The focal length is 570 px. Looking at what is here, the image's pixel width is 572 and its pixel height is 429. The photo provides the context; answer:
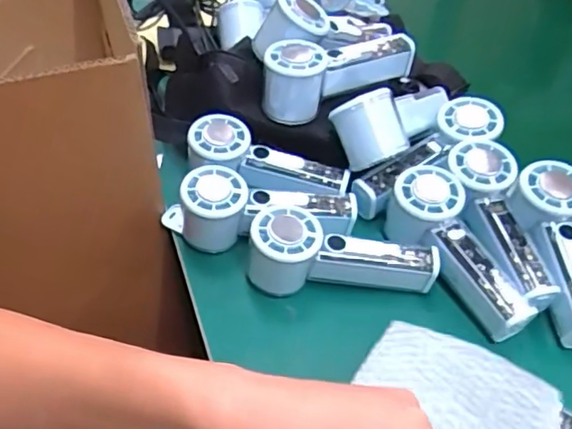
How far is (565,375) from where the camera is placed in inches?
18.56

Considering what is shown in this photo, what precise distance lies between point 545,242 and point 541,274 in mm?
36

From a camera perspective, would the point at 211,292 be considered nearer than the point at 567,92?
Yes

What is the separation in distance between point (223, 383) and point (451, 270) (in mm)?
259

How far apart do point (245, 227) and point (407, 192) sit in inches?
5.55

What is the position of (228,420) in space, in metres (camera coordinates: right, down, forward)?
(-0.028, 0.101, 0.271)

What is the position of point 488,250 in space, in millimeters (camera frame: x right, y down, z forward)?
(166, 31, 493)

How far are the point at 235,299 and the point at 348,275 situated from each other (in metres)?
0.106

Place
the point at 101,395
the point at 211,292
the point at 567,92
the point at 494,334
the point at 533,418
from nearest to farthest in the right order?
the point at 101,395
the point at 533,418
the point at 494,334
the point at 211,292
the point at 567,92

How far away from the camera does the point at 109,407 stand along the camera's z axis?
29.2 cm

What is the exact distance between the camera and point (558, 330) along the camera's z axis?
466 mm

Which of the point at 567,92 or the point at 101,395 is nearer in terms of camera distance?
the point at 101,395

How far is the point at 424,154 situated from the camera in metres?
0.557

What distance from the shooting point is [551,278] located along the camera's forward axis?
475 millimetres

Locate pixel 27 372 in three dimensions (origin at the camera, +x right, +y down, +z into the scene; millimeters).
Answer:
(-147, 89, 306)

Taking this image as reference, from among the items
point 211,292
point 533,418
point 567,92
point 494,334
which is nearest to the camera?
point 533,418

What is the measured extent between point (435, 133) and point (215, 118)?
0.680 ft

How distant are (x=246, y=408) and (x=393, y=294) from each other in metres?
0.251

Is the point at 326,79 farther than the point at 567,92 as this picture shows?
No

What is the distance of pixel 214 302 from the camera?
518 mm

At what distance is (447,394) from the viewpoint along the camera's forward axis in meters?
0.371

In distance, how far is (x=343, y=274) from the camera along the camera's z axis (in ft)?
1.592

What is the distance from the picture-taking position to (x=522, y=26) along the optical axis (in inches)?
42.36
